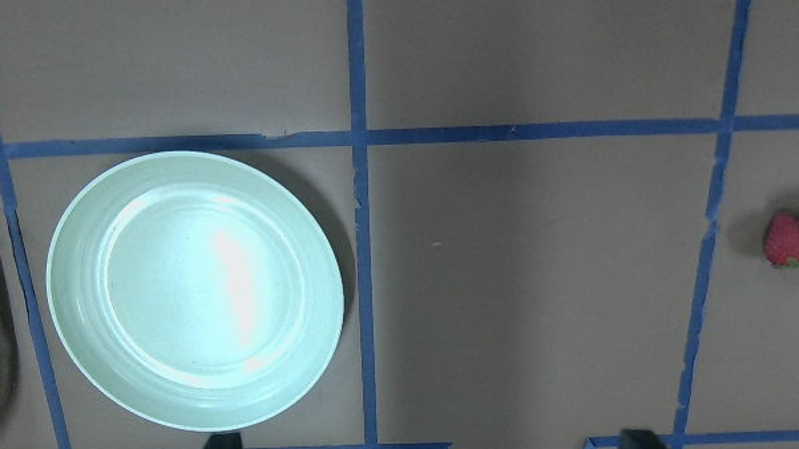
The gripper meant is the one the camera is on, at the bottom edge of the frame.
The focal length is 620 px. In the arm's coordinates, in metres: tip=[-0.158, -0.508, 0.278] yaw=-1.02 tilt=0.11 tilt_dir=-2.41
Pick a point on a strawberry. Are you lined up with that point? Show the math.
Strawberry: pixel (777, 231)
Going straight down, the gripper lands at: (400, 226)
Offset right in the picture ≈ 0.249 m
Offset up in the picture ≈ -0.007 m
Picture right, in the arm's axes = (cos(yaw), sin(yaw)) = (cos(-1.02), sin(-1.02)) = (0.523, -0.852)
Picture up, in the arm's axes = (-sin(yaw), cos(yaw)) = (0.852, 0.523)
Move = offset right × picture right + offset up × picture up = 0.249 × (0.523, -0.852) + (-0.007) × (0.852, 0.523) = (0.124, -0.216) m
New position = tip + move = (-0.158, -0.508) + (0.124, -0.216) = (-0.034, -0.724) m
Length of the move = √(0.124² + (-0.216)²) = 0.249 m
Lined up (within 0.02 m)? 0.249 ≥ 0.02, so no
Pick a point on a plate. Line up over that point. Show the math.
Plate: pixel (194, 278)
Going straight down, the gripper lands at: (400, 226)
Offset right in the picture ≈ -0.143 m
Offset up in the picture ≈ -0.033 m
Picture right, in the arm's axes = (cos(yaw), sin(yaw)) = (cos(-1.02), sin(-1.02)) = (0.523, -0.852)
Picture up, in the arm's axes = (-sin(yaw), cos(yaw)) = (0.852, 0.523)
Move = offset right × picture right + offset up × picture up = -0.143 × (0.523, -0.852) + (-0.033) × (0.852, 0.523) = (-0.103, 0.105) m
New position = tip + move = (-0.158, -0.508) + (-0.103, 0.105) = (-0.261, -0.403) m
Length of the move = √((-0.103)² + 0.105²) = 0.147 m
Already lined up (within 0.02 m)? 0.147 ≥ 0.02, so no
